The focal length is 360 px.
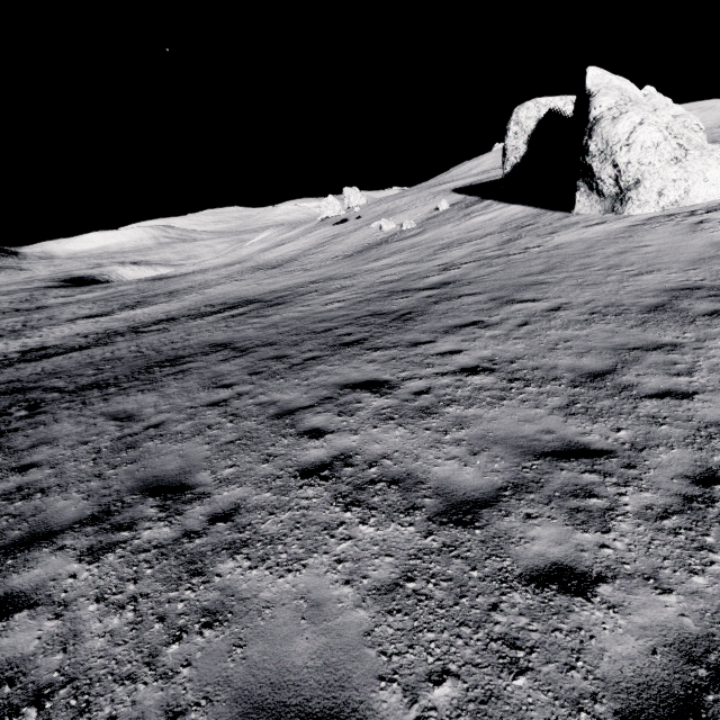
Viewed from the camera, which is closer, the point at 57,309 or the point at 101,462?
the point at 101,462

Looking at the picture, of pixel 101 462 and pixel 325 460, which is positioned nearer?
pixel 325 460

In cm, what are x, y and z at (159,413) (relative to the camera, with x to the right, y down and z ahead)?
(-472, 125, 845)

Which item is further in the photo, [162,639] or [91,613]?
[91,613]

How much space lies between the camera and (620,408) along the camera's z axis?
5.57 meters

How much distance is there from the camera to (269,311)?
19.4m

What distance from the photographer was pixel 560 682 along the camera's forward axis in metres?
2.61

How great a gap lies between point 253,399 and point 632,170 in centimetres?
2093

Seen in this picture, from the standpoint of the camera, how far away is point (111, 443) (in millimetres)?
7367

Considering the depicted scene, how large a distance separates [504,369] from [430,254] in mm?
17352

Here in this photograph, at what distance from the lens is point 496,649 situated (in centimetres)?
286

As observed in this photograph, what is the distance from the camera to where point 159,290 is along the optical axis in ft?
172

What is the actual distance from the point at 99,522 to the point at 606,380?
8331 mm

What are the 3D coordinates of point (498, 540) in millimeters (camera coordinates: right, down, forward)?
(1463, 1901, 3791)

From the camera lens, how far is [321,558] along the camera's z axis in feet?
12.8

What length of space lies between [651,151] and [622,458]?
64.1 feet

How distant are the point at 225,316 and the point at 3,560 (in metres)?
17.6

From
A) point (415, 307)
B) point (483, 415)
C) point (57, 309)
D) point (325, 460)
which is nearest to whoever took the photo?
point (325, 460)

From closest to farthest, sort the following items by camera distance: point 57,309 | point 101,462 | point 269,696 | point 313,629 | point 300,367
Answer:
point 269,696 < point 313,629 < point 101,462 < point 300,367 < point 57,309

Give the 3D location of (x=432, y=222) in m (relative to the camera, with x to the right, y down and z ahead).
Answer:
(7.36, -13.98, 36.53)

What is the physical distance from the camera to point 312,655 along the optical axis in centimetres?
303

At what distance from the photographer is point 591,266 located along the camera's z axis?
1300cm

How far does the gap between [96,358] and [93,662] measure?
55.7ft
